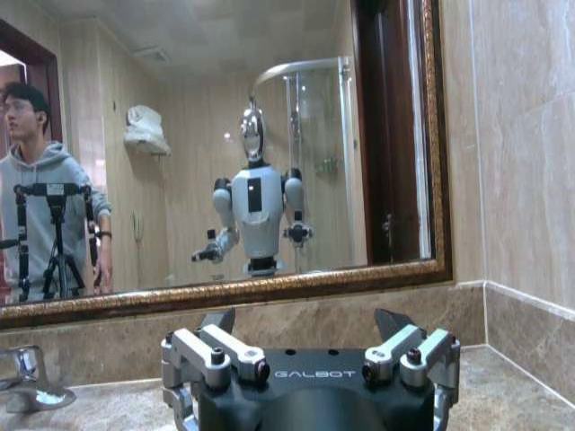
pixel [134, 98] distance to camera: 2.737 meters
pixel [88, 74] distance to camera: 2.261 meters
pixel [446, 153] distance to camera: 0.750 meters
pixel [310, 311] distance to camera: 0.759 meters
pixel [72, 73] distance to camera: 2.260 meters
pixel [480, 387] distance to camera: 0.601 meters
